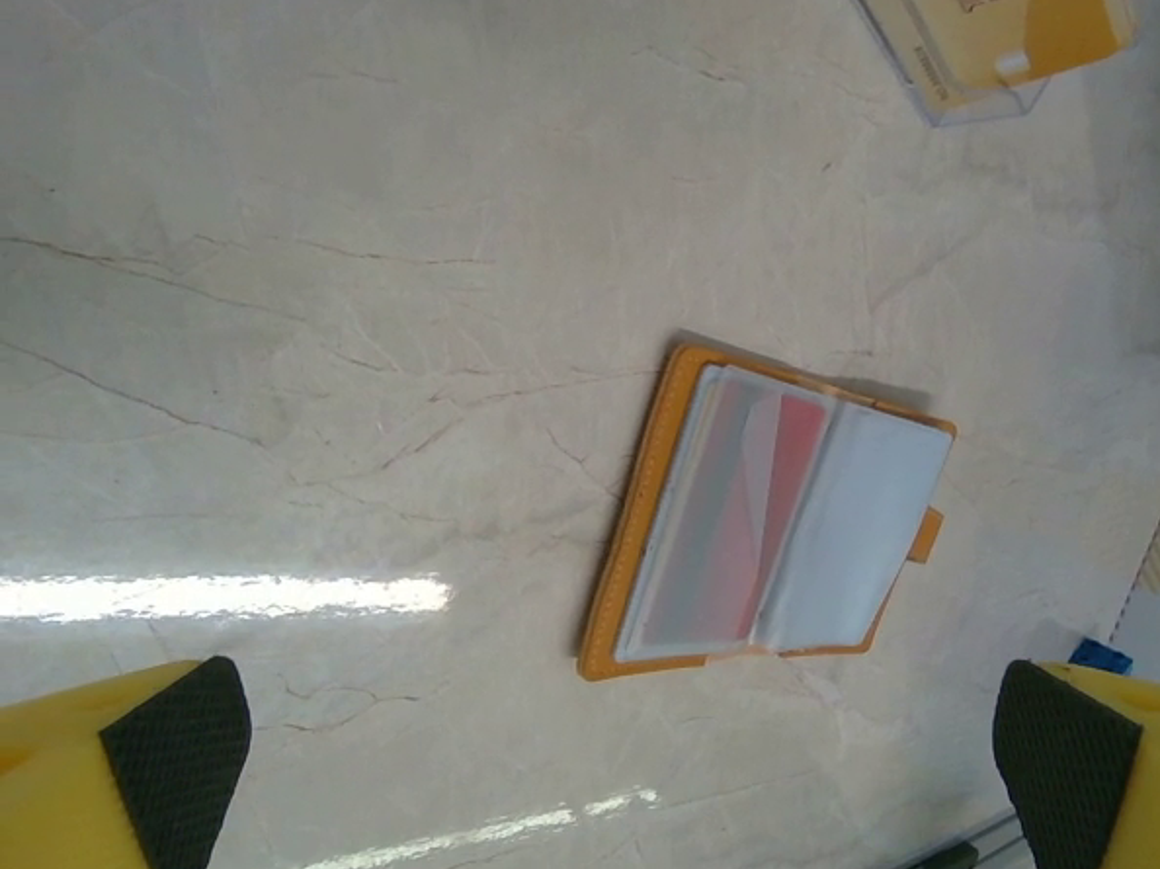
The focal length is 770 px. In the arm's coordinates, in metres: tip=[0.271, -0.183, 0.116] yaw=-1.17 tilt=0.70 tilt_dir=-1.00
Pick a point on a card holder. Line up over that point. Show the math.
Card holder: pixel (774, 516)
Going straight down, the gripper lands at: (320, 458)
Offset right in the image ≈ 0.140 m
Offset up in the image ≈ -0.055 m
Image right, in the arm's axes = (cos(yaw), sin(yaw)) = (cos(-1.17), sin(-1.17)) = (0.390, -0.921)
Image up, in the arm's axes = (-sin(yaw), cos(yaw)) = (0.921, 0.390)
Move = offset right × image right + offset up × image up = 0.140 × (0.390, -0.921) + (-0.055) × (0.921, 0.390) = (0.004, -0.150) m
New position = tip + move = (0.271, -0.183) + (0.004, -0.150) = (0.275, -0.333) m
Distance to move = √(0.004² + (-0.150)²) = 0.150 m
Lined up to begin with (within 0.02 m)? 0.150 ≥ 0.02, so no
